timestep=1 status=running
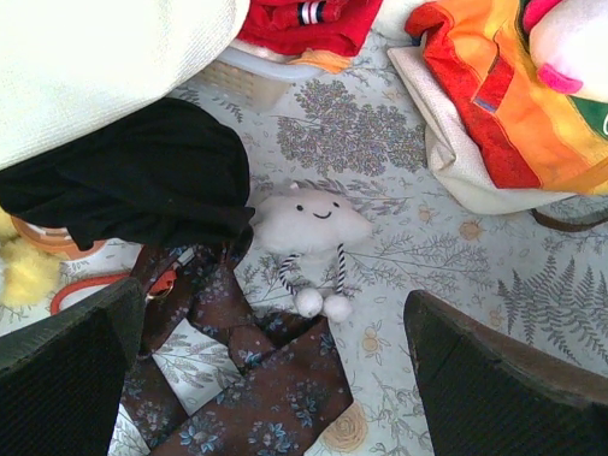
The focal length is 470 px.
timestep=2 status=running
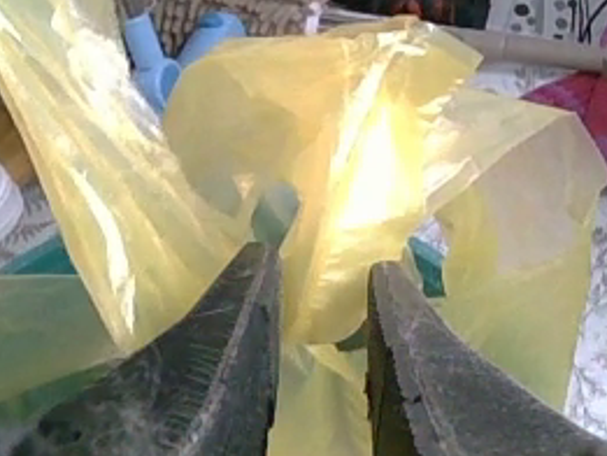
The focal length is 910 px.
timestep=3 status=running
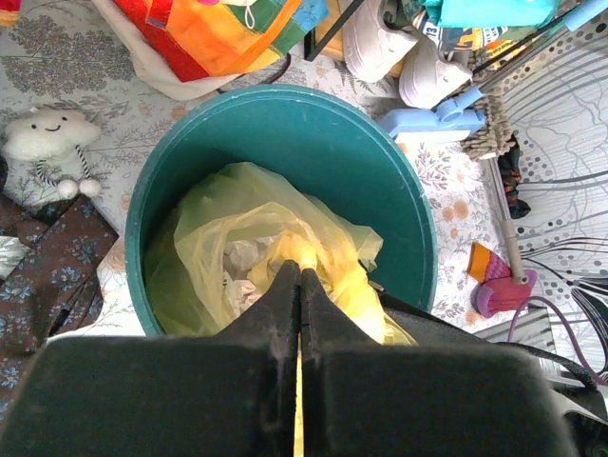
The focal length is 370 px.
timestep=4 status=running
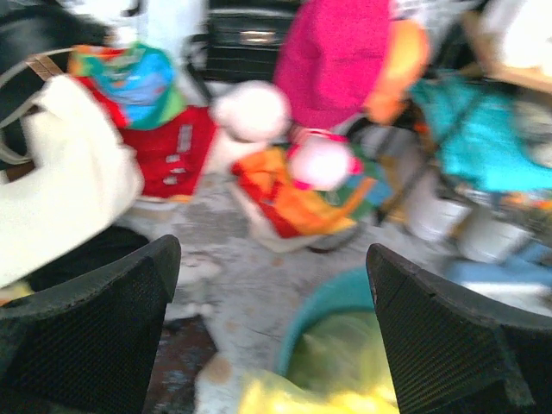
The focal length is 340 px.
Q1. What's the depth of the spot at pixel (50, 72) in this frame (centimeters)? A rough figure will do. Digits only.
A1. 47

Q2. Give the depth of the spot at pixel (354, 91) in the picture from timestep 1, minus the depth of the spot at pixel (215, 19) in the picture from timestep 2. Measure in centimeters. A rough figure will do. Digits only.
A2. -31

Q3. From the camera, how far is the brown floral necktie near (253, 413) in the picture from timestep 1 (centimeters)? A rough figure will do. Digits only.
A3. 30

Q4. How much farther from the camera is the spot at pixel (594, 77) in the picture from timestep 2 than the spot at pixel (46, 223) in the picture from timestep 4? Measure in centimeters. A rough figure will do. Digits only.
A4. 30

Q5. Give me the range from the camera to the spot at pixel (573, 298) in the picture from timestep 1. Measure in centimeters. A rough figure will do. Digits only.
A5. 43

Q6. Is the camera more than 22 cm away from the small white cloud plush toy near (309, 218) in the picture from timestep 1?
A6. Yes.

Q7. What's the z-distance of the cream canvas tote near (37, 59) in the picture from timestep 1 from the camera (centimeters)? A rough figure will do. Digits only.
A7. 27

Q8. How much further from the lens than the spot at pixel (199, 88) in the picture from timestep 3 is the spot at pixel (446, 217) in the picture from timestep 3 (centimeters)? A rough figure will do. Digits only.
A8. 21

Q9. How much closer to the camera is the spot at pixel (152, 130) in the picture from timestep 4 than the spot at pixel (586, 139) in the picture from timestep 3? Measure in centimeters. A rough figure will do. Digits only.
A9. 14

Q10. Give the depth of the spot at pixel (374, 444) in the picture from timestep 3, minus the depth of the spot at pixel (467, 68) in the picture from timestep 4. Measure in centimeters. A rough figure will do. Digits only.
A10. -58

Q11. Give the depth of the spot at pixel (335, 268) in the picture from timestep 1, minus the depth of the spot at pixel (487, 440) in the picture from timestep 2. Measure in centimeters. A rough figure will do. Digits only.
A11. 31

